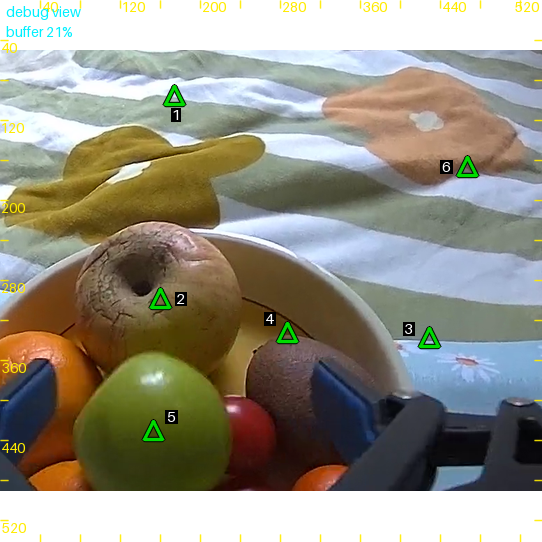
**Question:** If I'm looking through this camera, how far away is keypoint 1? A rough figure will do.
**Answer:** Approximately 0.71 m

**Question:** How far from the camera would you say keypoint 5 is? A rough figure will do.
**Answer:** Approximately 0.13 m

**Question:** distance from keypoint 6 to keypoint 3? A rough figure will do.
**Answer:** Approximately 0.26 m

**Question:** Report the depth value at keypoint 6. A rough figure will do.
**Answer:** Approximately 0.62 m

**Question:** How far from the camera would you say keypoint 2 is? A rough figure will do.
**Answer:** Approximately 0.20 m

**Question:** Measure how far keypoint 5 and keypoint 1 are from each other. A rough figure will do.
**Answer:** Approximately 0.65 m

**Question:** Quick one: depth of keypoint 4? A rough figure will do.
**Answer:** Approximately 0.26 m

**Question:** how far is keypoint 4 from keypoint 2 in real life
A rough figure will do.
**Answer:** Approximately 0.08 m

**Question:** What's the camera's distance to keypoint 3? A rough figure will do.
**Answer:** Approximately 0.48 m

